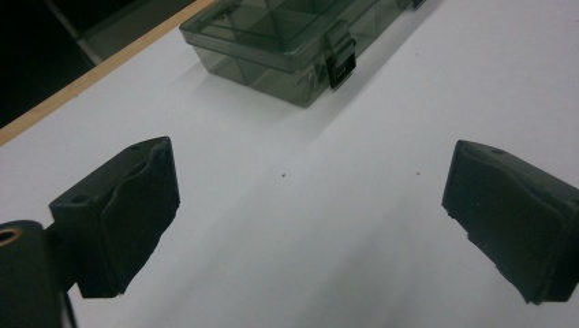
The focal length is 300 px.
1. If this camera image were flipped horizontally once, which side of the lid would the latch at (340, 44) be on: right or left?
left
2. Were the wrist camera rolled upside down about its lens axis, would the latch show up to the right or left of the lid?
left
